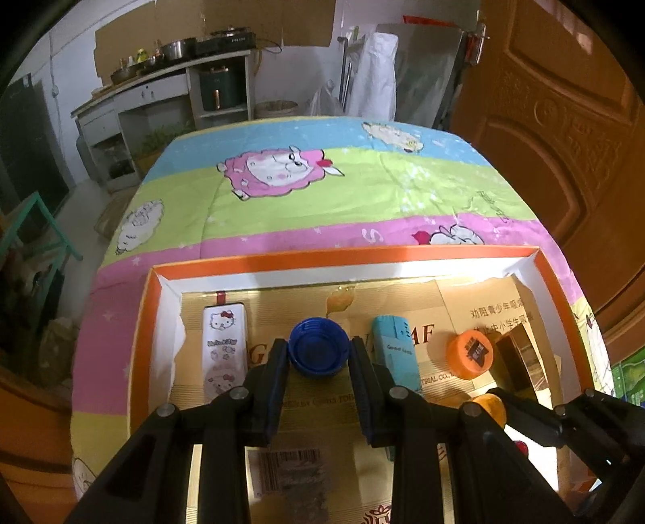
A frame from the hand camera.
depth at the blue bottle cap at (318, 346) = 124 millimeters
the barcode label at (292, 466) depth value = 97 millimeters
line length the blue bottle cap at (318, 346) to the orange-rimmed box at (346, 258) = 52 millimeters
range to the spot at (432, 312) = 150 millimeters
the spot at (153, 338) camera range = 112 millimeters
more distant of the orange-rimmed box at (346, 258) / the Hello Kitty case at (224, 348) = the orange-rimmed box
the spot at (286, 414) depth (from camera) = 113 millimeters
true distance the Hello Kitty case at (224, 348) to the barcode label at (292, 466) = 70 millimeters
